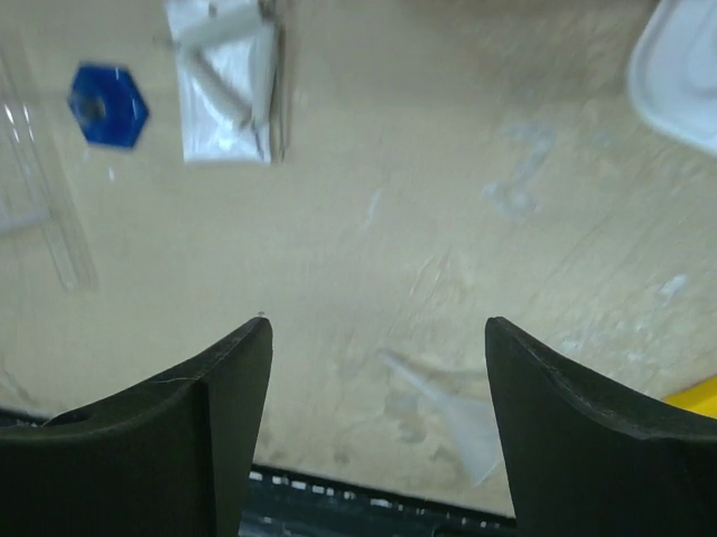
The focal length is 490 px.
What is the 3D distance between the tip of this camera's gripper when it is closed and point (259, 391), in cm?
4.0

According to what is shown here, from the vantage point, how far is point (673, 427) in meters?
0.063

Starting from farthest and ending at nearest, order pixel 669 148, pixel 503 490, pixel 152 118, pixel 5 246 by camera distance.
pixel 5 246
pixel 503 490
pixel 152 118
pixel 669 148

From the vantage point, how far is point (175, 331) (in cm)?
38.2

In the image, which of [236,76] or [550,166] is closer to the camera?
[550,166]

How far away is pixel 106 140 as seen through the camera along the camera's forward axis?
0.338 metres

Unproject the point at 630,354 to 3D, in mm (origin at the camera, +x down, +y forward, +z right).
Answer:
(55, 301, 174)

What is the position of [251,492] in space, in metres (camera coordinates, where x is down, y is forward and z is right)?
(0.193, 0.417, -0.091)

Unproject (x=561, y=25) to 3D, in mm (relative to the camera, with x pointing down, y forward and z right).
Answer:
(-129, 252, 107)

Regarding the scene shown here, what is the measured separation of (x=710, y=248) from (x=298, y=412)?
0.300m

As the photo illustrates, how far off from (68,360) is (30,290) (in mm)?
66

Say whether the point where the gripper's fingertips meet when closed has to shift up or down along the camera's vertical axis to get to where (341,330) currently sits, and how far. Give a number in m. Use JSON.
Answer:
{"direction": "down", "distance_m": 0.026}

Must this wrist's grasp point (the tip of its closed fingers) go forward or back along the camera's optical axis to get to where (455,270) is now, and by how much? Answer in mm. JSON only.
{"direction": "forward", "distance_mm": 162}

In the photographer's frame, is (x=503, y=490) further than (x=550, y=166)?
Yes

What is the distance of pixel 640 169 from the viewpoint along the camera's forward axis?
0.265 metres

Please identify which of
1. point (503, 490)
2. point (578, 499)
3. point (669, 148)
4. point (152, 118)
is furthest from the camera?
point (503, 490)

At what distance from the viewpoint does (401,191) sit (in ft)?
0.992

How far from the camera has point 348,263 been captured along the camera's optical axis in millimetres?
327

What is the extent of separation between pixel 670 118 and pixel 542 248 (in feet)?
0.315

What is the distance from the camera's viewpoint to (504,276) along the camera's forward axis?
0.999 ft

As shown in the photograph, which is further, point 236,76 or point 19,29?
point 19,29

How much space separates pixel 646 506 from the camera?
0.058 metres

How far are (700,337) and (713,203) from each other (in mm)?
84

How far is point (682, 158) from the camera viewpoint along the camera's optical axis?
0.258 metres

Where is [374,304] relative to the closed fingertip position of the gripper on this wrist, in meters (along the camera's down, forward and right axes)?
(0.007, 0.183, 0.005)

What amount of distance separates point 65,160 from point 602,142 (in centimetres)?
35.4

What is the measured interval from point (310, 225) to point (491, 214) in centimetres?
11.6
